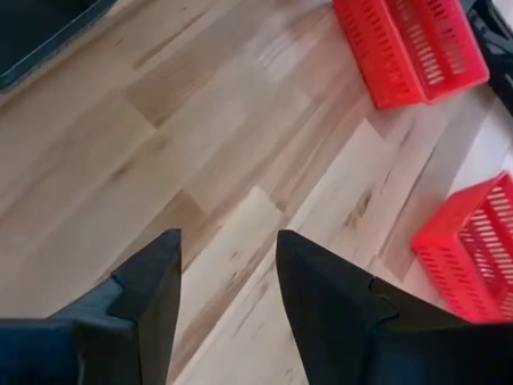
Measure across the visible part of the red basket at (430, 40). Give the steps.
Actual size: about 12.6 cm
Edge pixels: (354, 55), (462, 9)
Size in the image = sqrt((462 - 354)^2 + (55 - 9)^2) = 117 px
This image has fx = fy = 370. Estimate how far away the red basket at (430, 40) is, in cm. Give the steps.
Distance from the camera = focal length * actual size / size in the image = 370 * 12.6 / 117 = 39.8 cm
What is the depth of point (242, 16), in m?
0.336
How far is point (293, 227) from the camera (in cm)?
31.8
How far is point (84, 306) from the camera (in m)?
0.062
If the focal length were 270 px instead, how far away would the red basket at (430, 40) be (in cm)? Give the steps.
Distance from the camera = focal length * actual size / size in the image = 270 * 12.6 / 117 = 29.1 cm
